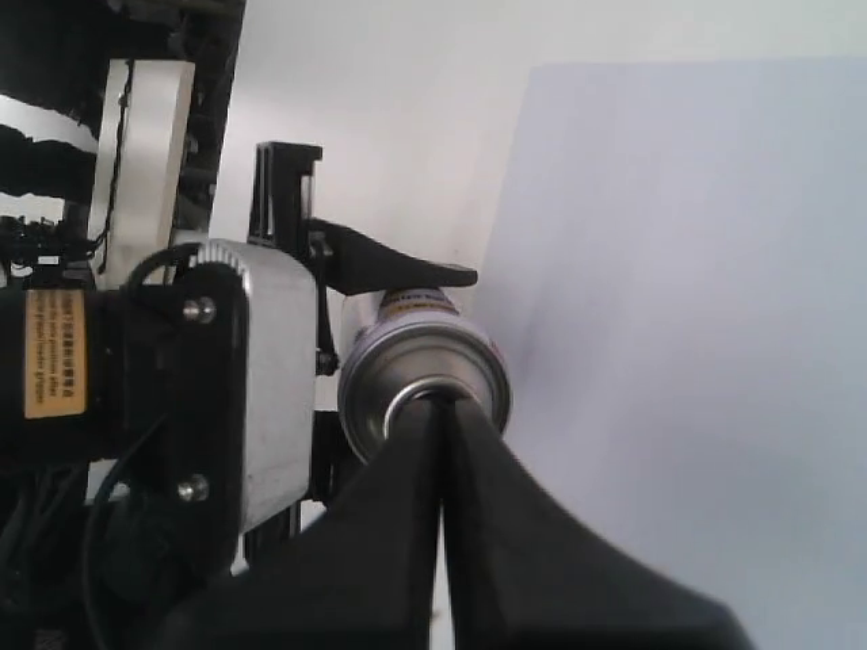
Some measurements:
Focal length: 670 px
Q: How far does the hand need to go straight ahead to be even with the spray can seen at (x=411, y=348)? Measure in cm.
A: 11.4 centimetres
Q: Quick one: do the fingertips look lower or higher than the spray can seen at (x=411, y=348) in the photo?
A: Lower
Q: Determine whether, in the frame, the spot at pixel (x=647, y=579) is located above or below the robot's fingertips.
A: Below
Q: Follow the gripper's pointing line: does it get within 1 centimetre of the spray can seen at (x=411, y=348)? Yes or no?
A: No
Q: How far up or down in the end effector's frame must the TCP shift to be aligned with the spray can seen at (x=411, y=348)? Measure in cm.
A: Down 2.5 centimetres
